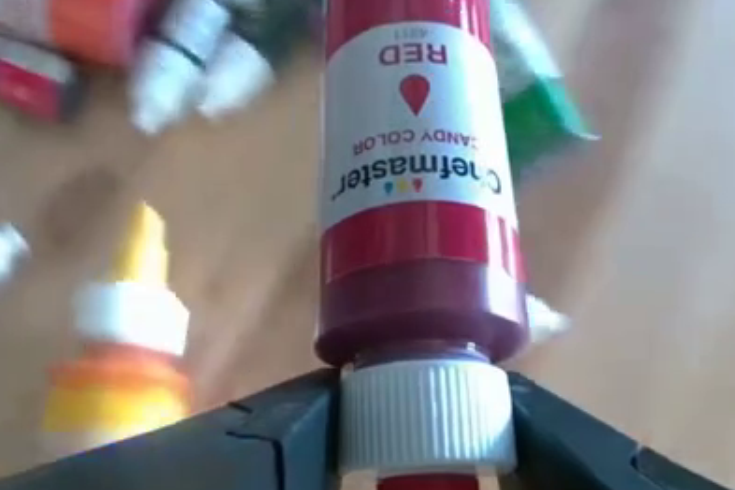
> Is the red food coloring bottle located at a straight-line distance greater than 30 mm from the gripper's fingertips?
Yes
> Straight-line distance from the fingertips of the gripper to the white collar: greater than 13 mm?
Yes
